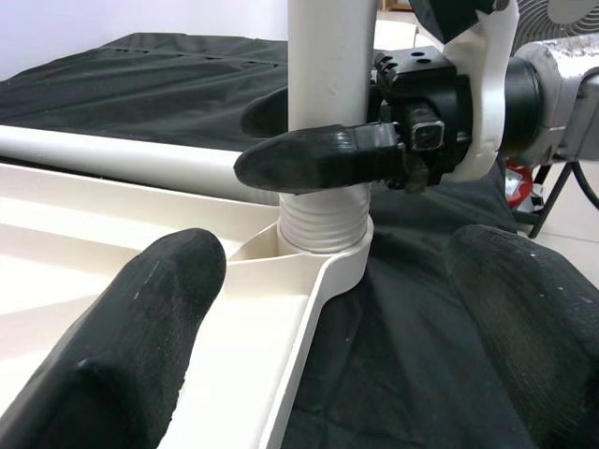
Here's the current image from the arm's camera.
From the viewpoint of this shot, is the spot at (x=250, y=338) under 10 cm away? nope
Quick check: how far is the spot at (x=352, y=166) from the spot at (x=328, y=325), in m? 0.095 m
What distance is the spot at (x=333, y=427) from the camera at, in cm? 16.3 cm
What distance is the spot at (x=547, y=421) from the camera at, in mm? 64 mm
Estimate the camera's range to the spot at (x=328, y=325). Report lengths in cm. 20.5 cm
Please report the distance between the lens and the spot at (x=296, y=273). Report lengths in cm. 20.6 cm
